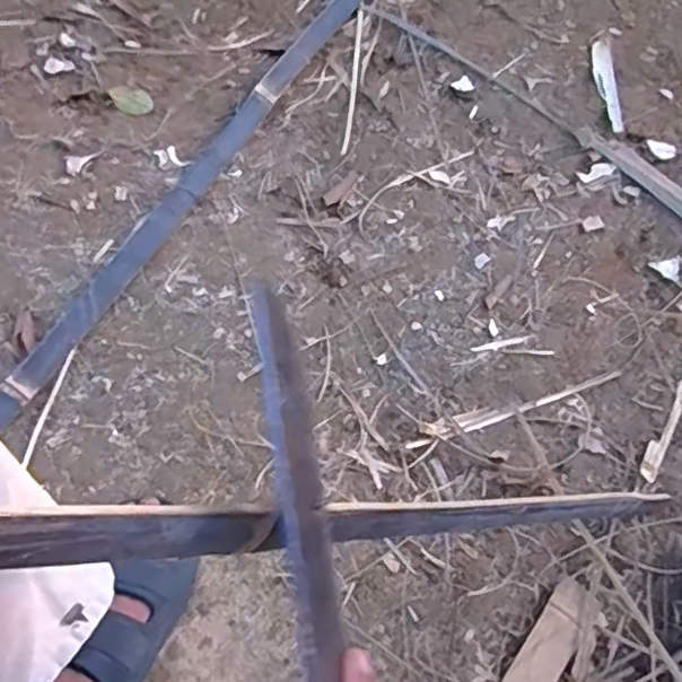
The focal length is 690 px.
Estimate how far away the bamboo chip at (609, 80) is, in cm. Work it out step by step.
Opposite edges: (597, 39), (613, 133)
Physical size ≈ 12.9 cm
Size in the image = √((613 - 597)² + (133 - 39)²) = 95 px
Depth = focal length · physical size / size in the image = 690 · 12.9 / 95 = 93.7 cm
